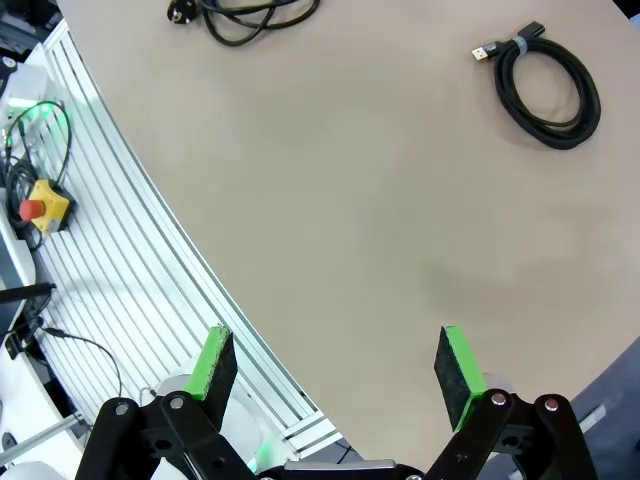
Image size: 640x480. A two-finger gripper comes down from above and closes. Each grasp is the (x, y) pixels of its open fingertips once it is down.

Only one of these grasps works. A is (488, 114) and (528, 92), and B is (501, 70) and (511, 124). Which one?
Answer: A

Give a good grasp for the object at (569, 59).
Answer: [[494, 116], [525, 97]]

